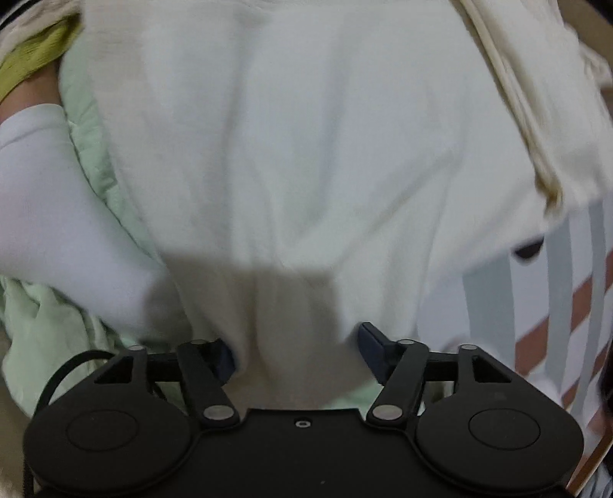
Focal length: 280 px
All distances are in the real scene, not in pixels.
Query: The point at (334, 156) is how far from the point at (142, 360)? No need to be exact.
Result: around 0.12 m
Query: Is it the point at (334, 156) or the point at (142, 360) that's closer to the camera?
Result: the point at (142, 360)
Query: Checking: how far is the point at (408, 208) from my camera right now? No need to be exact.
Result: around 0.14 m
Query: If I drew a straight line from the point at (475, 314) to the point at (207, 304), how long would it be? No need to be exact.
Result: around 0.22 m
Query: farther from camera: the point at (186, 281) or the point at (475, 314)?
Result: the point at (475, 314)
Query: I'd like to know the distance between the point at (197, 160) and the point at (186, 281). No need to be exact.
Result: around 0.05 m
